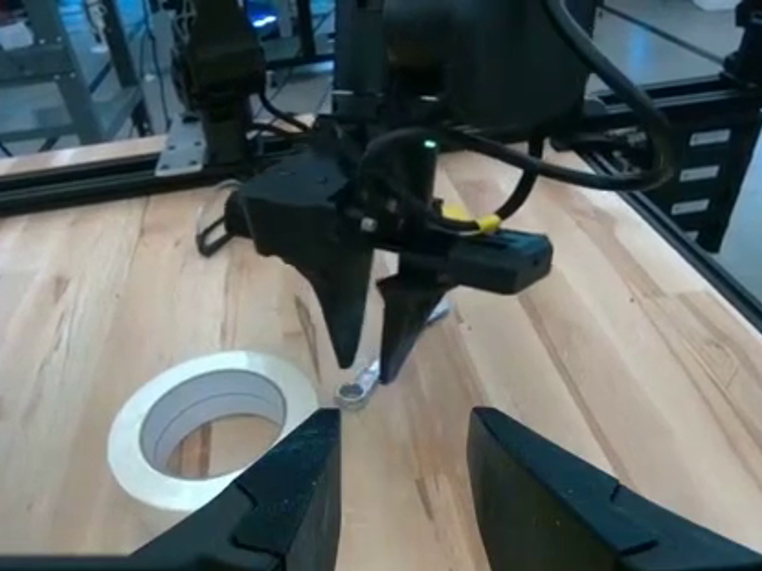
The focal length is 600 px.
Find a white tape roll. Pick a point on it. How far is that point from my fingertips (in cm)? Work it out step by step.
Where the fingertips would meet: at (414, 440), depth ≈ 11.0 cm
White tape roll: at (237, 382), depth ≈ 36.2 cm
Forward = object depth - fingertip depth = 36.2 - 11.0 = 25.2 cm
Right of the fingertips ≈ -8.4 cm
Down from the fingertips ≈ 0.9 cm
Total distance = √(forward² + right² + down²) = √(25.2² + (-8.4)² + 0.9²) = 26.6 cm
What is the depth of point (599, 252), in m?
0.477
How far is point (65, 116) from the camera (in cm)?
204.1
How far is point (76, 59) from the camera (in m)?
1.874
